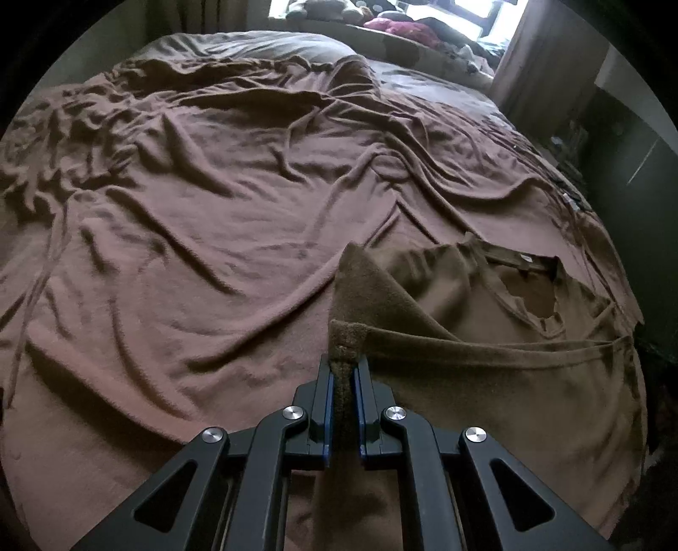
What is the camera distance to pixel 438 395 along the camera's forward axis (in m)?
0.148

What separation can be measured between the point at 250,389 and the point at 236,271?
94mm

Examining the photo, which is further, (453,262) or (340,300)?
(453,262)

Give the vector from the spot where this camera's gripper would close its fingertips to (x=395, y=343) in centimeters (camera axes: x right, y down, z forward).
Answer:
(2.9, -0.9, 0.1)

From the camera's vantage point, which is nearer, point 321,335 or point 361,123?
point 321,335

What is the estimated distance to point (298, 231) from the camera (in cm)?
23.4

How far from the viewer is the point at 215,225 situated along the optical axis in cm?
21.9

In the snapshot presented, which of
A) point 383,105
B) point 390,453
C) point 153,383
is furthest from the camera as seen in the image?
point 383,105

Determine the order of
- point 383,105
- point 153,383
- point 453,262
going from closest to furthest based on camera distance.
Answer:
point 153,383
point 453,262
point 383,105

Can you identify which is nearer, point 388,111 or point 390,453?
point 390,453

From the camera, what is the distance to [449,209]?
0.292m

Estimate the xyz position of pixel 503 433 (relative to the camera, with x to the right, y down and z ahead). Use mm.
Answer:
(129, 110, 155)

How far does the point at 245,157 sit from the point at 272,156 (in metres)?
0.034

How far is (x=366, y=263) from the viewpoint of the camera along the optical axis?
15.8 centimetres

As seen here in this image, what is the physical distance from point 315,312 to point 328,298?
16 millimetres

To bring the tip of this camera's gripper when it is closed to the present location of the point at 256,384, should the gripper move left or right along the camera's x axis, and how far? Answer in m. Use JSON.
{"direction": "left", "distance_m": 0.053}

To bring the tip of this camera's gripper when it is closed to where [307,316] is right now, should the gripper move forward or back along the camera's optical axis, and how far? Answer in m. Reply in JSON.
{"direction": "forward", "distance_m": 0.056}

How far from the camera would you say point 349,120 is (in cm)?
34.7

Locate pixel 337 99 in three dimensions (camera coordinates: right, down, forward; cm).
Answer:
(-0.4, -32.8, 35.4)

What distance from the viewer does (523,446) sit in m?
0.152

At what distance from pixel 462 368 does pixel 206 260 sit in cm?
20.6

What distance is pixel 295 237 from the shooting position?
228mm

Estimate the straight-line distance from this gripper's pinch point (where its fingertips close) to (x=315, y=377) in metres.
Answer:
0.042

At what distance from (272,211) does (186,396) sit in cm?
18.3

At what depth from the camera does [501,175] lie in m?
0.379

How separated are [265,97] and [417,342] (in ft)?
1.316

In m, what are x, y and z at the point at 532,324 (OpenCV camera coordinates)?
(0.202, 0.032, 0.218)
